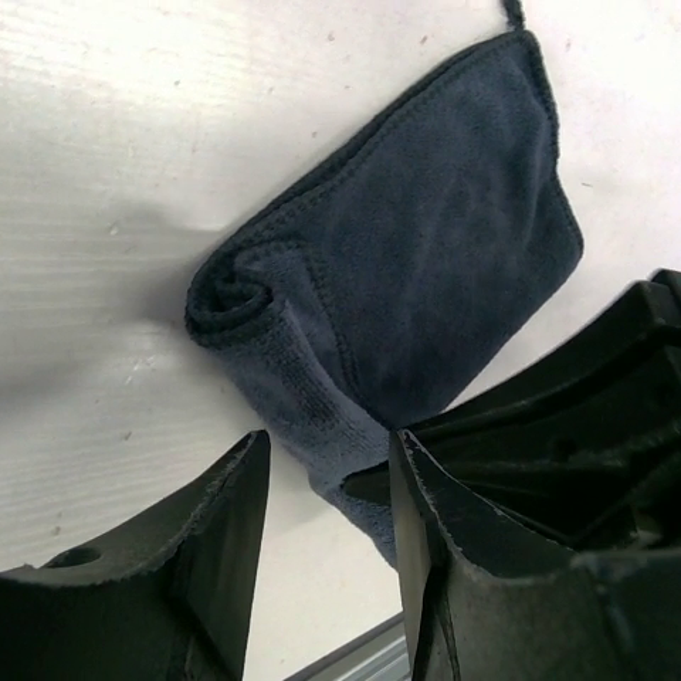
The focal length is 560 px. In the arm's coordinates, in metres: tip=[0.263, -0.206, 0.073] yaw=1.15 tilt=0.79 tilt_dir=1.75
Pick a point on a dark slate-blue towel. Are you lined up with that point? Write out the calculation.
Dark slate-blue towel: pixel (369, 291)
Where the gripper would land if lowered vertically: (250, 379)
Error right in the picture ≈ 0.064 m
Error up in the picture ≈ 0.012 m
Picture right, in the arm's axes = (cos(yaw), sin(yaw)) = (cos(1.15), sin(1.15)) = (0.408, 0.913)
Picture up, in the arm's axes = (-sin(yaw), cos(yaw)) = (-0.913, 0.408)
Move = error right · picture right + error up · picture up = 0.064 · (0.408, 0.913) + 0.012 · (-0.913, 0.408) = (0.015, 0.063) m
Target = tip + move = (0.263, -0.206) + (0.015, 0.063) = (0.278, -0.143) m
Length of the move = √(0.015² + 0.063²) = 0.065 m
Lined up (within 0.02 m)? 0.065 ≥ 0.02, so no
